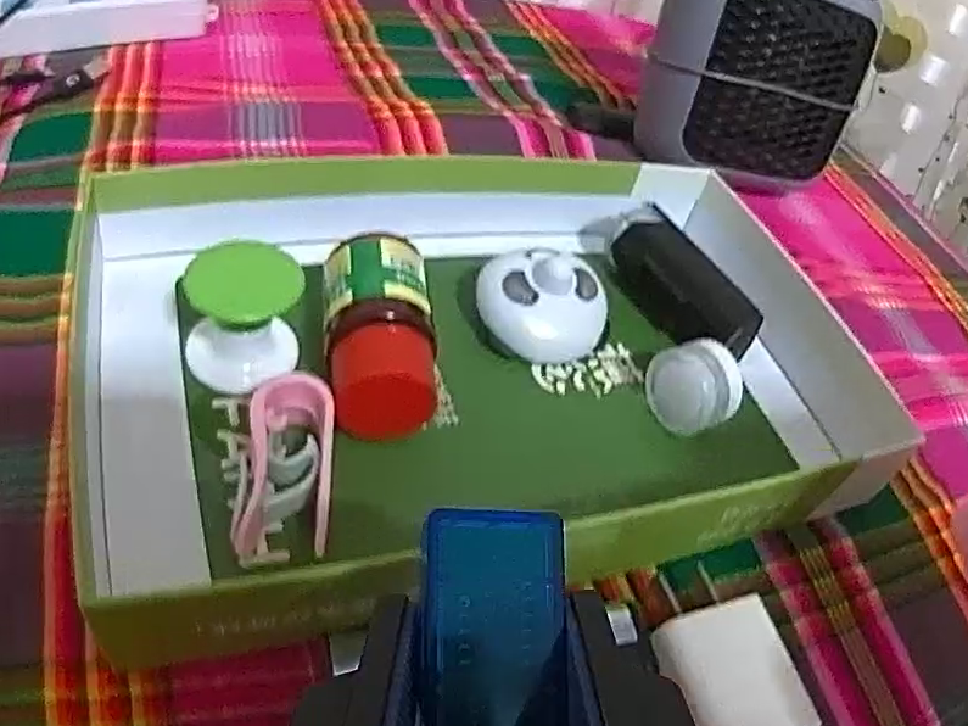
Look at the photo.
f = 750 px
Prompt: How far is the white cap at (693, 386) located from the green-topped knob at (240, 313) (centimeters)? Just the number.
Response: 13.2

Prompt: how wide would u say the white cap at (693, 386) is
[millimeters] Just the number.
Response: 31

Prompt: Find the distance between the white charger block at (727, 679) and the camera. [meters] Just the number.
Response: 0.161

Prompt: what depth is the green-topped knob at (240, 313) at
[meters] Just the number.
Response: 0.184

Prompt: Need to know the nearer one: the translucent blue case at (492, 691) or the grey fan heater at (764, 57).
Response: translucent blue case

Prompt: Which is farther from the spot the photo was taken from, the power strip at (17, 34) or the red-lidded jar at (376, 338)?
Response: power strip

